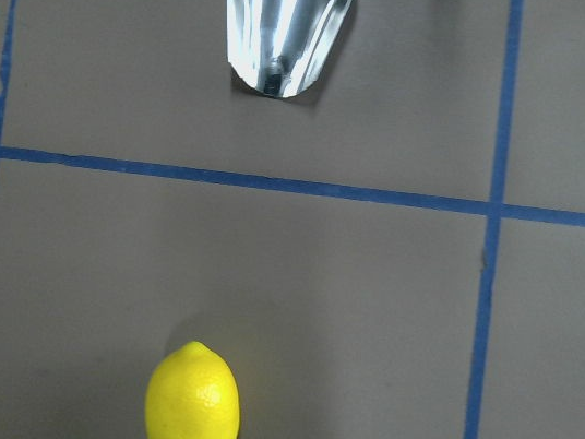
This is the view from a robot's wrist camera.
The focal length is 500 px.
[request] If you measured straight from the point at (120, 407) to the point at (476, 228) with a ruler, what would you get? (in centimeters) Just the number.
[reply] 30.8
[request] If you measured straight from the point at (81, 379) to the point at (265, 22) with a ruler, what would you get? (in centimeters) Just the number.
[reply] 31.5
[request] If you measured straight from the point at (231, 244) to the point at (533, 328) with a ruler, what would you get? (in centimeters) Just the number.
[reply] 23.2
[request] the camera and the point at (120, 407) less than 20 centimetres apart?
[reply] no
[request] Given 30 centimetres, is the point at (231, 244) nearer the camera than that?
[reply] no
